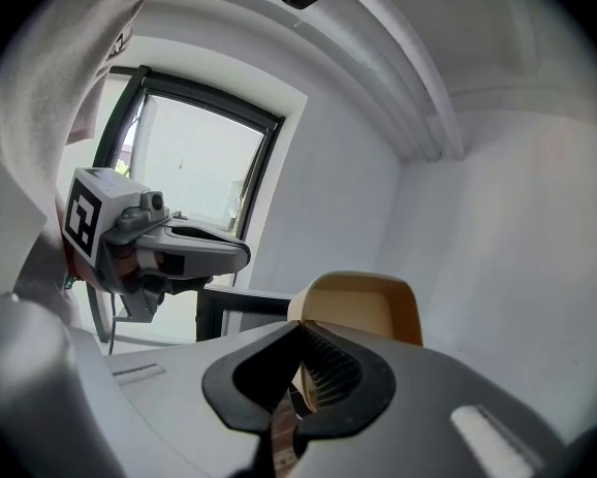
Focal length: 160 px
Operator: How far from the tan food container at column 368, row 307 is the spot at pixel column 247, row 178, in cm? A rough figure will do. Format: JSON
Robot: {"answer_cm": 102}
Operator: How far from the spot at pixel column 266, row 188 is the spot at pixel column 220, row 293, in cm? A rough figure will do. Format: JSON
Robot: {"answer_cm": 55}
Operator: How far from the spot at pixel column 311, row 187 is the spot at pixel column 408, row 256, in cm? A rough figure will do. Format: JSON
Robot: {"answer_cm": 74}
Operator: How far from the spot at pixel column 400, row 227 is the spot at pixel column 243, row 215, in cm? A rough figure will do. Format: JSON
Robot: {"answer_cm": 101}
